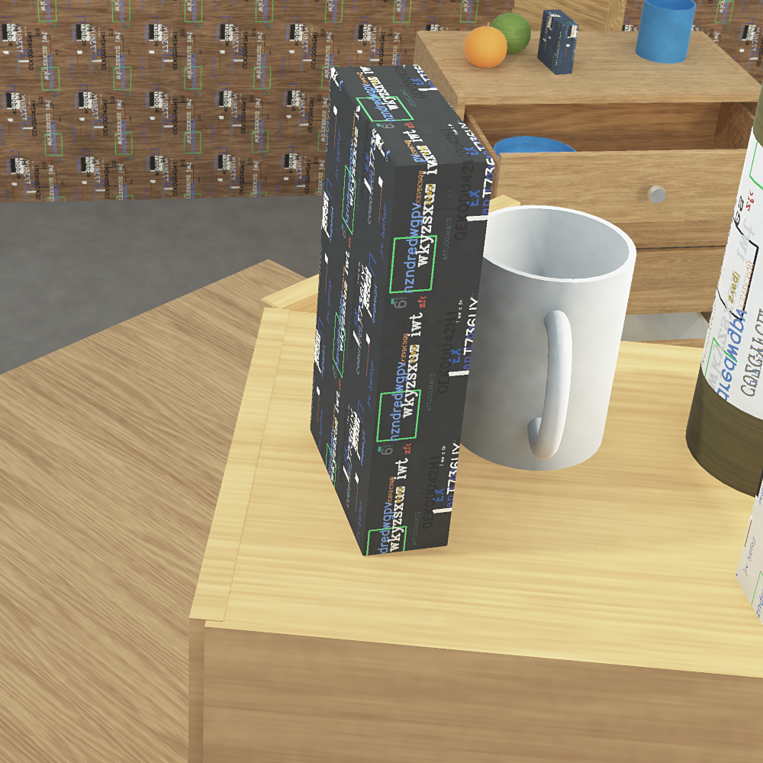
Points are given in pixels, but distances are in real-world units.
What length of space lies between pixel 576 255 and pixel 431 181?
7.00 inches

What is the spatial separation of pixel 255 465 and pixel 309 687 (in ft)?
0.38

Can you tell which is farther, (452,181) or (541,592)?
(541,592)

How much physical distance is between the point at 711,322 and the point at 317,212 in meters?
2.88

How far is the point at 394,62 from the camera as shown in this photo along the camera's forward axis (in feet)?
11.31

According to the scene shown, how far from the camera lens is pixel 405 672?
0.58 meters

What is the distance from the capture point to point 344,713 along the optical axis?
59.6cm

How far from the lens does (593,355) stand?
65.3 cm

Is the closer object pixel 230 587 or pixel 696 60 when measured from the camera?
pixel 230 587

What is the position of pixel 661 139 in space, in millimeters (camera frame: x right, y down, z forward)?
(486, -420, 2608)

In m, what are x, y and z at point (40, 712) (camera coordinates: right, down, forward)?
(-0.259, 0.251, 1.143)

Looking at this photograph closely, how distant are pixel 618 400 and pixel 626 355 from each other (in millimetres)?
44

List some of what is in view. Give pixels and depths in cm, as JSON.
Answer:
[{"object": "box", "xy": [396, 301], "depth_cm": 55.5}]

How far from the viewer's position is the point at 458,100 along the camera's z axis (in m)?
2.37

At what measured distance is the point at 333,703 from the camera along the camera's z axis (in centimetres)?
59.4

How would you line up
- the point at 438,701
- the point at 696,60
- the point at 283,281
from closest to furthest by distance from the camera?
the point at 438,701
the point at 283,281
the point at 696,60

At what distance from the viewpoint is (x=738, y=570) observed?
0.62 meters

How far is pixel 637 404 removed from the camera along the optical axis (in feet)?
2.40
